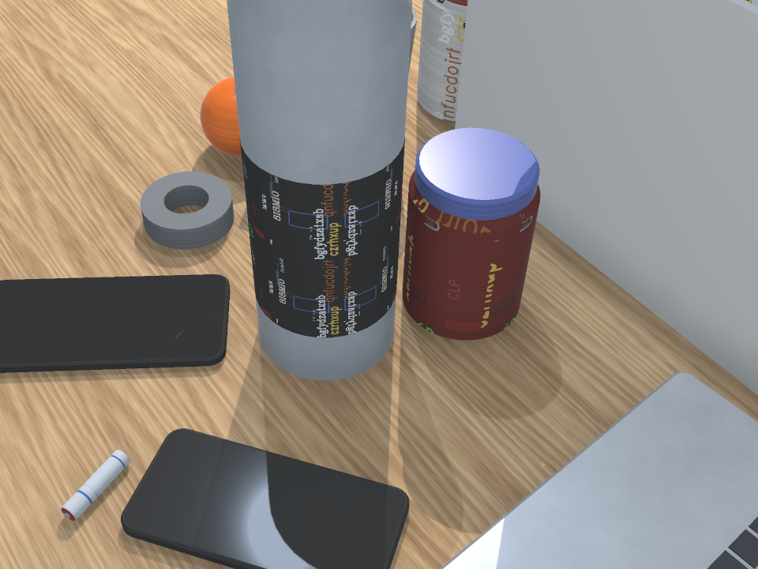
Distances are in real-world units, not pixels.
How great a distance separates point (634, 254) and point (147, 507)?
34.6cm

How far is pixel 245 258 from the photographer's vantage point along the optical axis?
65.1 centimetres

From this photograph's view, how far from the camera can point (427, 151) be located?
549mm

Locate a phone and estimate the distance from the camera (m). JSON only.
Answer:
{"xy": [262, 508], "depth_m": 0.501}

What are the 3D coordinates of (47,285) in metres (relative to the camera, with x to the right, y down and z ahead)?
(-0.220, 0.001, 0.616)

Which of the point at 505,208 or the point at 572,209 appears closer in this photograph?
the point at 505,208

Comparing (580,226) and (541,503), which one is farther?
(580,226)

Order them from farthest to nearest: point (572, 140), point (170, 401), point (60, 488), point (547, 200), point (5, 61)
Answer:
point (5, 61), point (547, 200), point (572, 140), point (170, 401), point (60, 488)

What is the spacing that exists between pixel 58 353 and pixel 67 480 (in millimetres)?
90

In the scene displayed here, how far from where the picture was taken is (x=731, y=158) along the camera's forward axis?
0.518 metres

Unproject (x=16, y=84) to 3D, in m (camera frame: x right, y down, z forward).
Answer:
(-0.310, -0.171, 0.796)

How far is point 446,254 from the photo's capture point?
1.790 ft

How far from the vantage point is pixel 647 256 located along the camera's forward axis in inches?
23.87

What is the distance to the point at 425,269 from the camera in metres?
0.565

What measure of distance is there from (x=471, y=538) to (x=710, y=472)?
0.461 feet

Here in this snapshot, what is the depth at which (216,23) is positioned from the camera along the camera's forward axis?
87.7 centimetres

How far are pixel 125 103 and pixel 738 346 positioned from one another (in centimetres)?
51.8

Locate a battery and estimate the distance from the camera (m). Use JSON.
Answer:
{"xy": [95, 485], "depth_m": 0.507}

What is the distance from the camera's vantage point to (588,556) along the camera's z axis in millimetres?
482
